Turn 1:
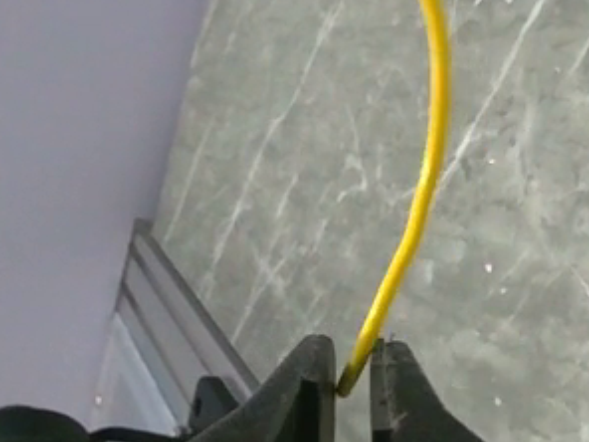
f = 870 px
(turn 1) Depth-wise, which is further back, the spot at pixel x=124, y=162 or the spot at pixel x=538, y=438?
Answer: The spot at pixel x=124, y=162.
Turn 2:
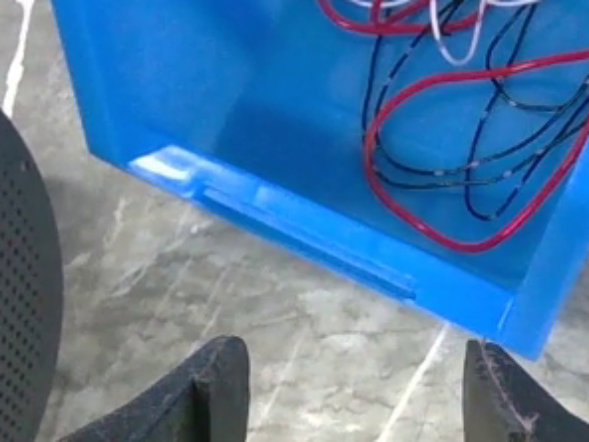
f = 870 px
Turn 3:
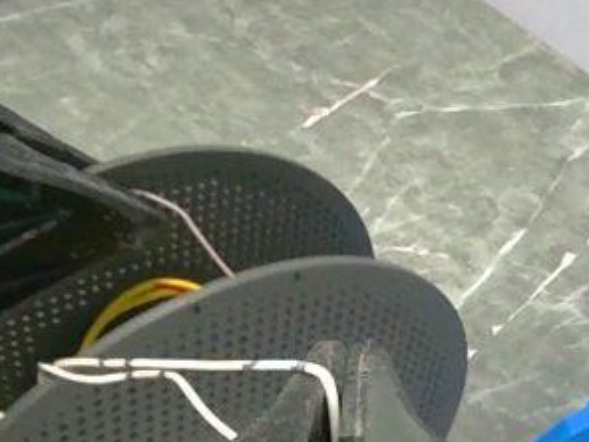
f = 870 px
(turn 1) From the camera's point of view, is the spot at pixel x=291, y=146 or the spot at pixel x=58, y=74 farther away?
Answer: The spot at pixel x=58, y=74.
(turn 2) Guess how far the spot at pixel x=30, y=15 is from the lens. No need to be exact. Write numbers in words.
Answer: Thirty-six centimetres.
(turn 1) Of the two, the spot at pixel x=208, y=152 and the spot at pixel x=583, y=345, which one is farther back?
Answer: The spot at pixel x=208, y=152.
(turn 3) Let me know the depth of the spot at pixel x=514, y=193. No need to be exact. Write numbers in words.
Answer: Sixty-six centimetres.
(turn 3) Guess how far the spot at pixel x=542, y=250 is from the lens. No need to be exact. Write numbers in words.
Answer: Sixty-three centimetres.
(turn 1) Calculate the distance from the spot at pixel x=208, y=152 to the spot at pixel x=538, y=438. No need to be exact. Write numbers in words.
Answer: Thirty-three centimetres.
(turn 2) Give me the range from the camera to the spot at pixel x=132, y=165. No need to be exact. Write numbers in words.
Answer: Twenty-seven centimetres.
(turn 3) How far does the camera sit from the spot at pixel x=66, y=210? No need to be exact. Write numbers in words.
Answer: Twenty-six centimetres.
